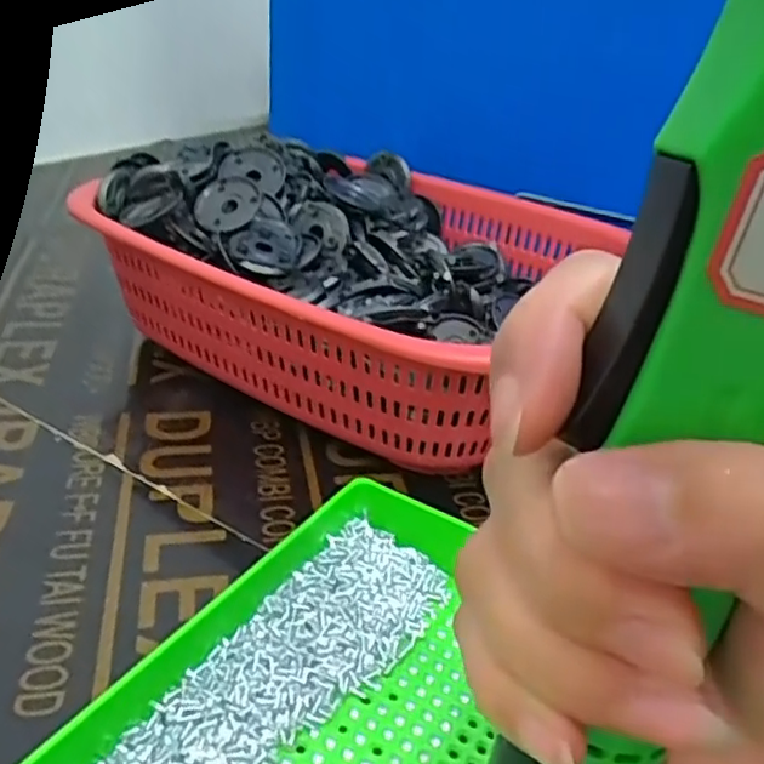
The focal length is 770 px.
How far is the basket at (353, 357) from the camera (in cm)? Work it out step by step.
Endpoints: (67, 197), (627, 236)
Actual span ≈ 36.0 cm
Apparent span = √((627 − 67)² + (236 − 197)²) = 561 px
Distance from the camera = focal length × actual span ÷ apparent span = 770 × 36.0 ÷ 561 = 49.4 cm
